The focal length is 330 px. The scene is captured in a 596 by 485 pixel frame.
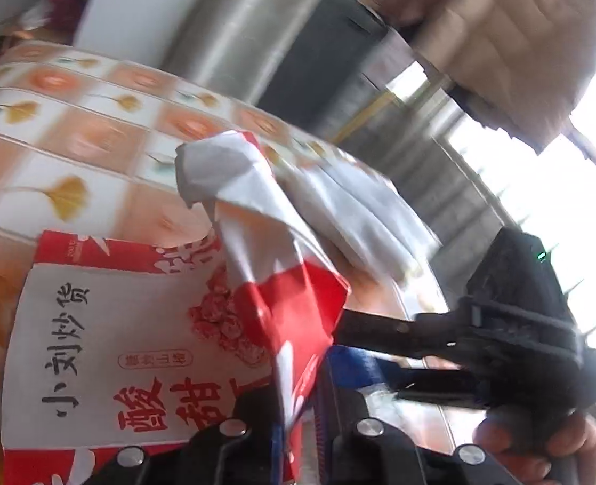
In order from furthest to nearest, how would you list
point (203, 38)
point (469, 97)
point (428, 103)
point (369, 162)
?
1. point (369, 162)
2. point (428, 103)
3. point (469, 97)
4. point (203, 38)

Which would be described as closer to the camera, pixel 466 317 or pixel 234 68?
pixel 466 317

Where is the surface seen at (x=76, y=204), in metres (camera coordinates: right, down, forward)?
(-0.153, -0.032, 0.189)

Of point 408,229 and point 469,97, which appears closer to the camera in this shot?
point 408,229

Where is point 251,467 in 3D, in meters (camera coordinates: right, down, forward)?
(-0.011, 0.050, 0.061)

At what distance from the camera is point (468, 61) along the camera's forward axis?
71.3cm

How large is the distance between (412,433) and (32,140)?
0.396 m

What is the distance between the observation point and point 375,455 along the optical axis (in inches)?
2.48

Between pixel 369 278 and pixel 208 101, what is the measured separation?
32.8 cm

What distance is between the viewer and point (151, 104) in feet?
1.121

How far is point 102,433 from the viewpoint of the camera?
0.336 feet

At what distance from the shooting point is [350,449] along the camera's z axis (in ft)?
0.219

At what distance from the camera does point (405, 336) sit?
0.476 ft

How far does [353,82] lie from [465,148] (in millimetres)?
589

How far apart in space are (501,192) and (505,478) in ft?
3.874

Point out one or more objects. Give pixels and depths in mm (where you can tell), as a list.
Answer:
- crumpled white wrapper [348,205]: 322 mm
- red-and-white snack bag [124,355]
- ginkgo-print tablecloth [44,151]: 198 mm

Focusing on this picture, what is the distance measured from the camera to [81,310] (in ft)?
0.446

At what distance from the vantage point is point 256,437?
70 millimetres
